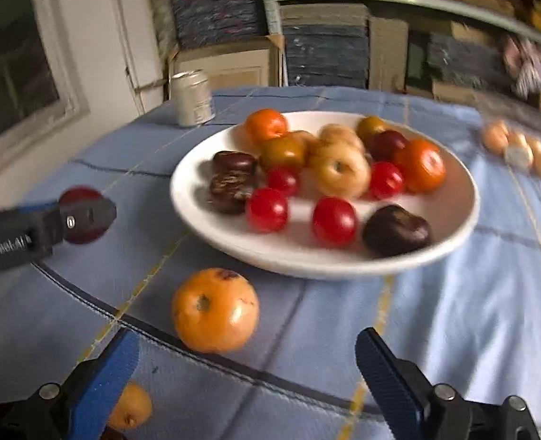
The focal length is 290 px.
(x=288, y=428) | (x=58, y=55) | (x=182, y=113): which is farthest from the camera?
(x=58, y=55)

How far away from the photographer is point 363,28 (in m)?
1.023

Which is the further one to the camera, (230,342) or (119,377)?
(230,342)

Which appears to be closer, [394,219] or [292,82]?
[394,219]

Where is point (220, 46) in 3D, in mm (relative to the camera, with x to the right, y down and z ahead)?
(-231, -887, 1275)

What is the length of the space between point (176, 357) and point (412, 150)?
227 mm

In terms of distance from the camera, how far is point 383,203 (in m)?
0.226

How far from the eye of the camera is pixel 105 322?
0.164 metres

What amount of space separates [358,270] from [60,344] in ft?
0.644

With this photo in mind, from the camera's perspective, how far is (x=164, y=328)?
6.29 inches

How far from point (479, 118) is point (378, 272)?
1.643 ft

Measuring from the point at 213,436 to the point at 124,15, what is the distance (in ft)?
5.475

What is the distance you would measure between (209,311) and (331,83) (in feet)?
4.413

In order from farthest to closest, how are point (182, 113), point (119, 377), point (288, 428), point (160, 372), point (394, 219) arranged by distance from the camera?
point (182, 113) > point (394, 219) > point (160, 372) > point (288, 428) > point (119, 377)

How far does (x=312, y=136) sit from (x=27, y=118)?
135.1cm

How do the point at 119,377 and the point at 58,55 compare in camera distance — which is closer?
the point at 119,377

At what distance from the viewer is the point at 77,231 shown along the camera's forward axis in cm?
13.6

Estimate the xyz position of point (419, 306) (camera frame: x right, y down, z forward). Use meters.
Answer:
(0.092, 0.049, 0.155)

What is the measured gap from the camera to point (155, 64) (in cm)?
136.5

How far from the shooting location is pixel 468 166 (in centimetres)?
28.5

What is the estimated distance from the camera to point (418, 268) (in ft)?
0.582

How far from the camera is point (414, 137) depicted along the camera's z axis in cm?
27.5

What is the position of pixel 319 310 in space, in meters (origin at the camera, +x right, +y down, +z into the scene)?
(0.029, 0.051, 0.162)
